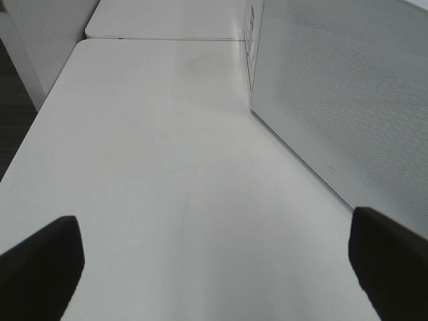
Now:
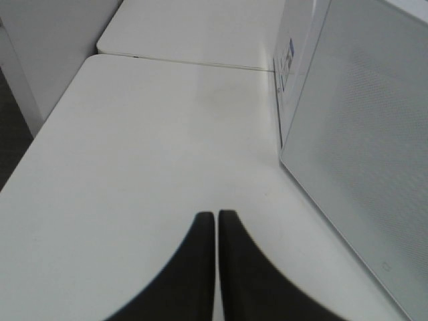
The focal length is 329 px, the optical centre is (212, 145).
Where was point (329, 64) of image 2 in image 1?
[274, 14]
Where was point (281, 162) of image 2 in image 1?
[251, 110]
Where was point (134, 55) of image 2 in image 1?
[119, 37]
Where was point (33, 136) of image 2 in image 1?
[37, 110]
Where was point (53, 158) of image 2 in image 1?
[58, 123]
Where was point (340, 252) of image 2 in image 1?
[301, 171]
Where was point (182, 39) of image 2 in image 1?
[161, 20]
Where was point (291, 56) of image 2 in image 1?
[253, 20]
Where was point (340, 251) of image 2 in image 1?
[300, 171]
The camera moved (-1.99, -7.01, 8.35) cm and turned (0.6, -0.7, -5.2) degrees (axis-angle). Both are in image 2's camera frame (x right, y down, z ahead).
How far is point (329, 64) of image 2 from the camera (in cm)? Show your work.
In image 1: (274, 14)
Lens distortion: small
Without the rotation = (274, 14) rotated by (-0.6, 0.7, 5.2) degrees = (289, 24)
Parallax in x = 289 − 329 = -40 px
Pixels from centre = 289 − 212 = 77 px
Depth = (focal length × move right − pixels from centre × move ahead) ÷ parallax = (329 × (-1.99) − 77 × 8.35) ÷ (-40) = (-654.71 − 642.95) ÷ (-40) = -1297.66 ÷ (-40) = 32.4 cm
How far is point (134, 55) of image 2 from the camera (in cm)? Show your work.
In image 1: (119, 37)
Lens distortion: small
Without the rotation = (119, 37) rotated by (-0.6, 0.7, 5.2) degrees = (134, 33)
Parallax in y = 33 − 55 = -22 px
Pixels from centre = 33 − 145 = -112 px
Depth = (focal length × move down − pixels from centre × move ahead) ÷ parallax = (329 × (-7.01) − (-112) × 8.35) ÷ (-22) = (-2306.29 − (-935.2)) ÷ (-22) = -1371.09 ÷ (-22) = 62.3 cm
